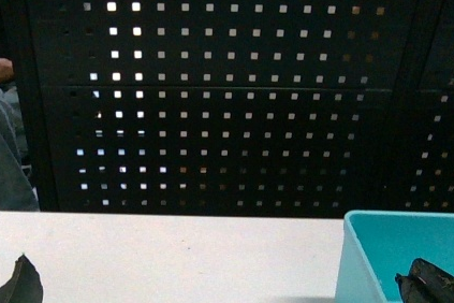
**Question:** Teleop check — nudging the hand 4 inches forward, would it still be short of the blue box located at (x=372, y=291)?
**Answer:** Yes

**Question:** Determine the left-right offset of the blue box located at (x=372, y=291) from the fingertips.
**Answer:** From here, 13.0 centimeters right.

